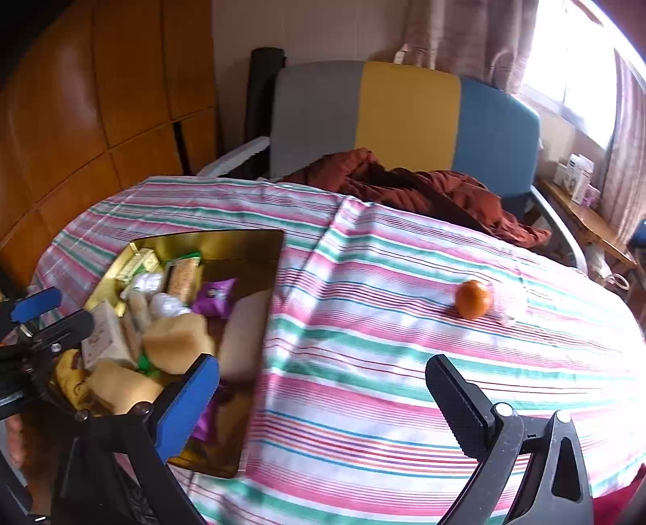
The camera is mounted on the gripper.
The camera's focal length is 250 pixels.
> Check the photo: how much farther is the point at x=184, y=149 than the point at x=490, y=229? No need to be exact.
52 centimetres
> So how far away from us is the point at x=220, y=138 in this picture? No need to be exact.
124 centimetres
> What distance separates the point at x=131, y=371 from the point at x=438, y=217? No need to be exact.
59 centimetres
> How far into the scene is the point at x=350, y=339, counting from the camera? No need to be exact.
26 centimetres
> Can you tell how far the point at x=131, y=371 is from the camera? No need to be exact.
17 centimetres
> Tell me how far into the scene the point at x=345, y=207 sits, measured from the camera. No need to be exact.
44 centimetres
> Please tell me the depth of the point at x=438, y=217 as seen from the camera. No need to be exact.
50 centimetres
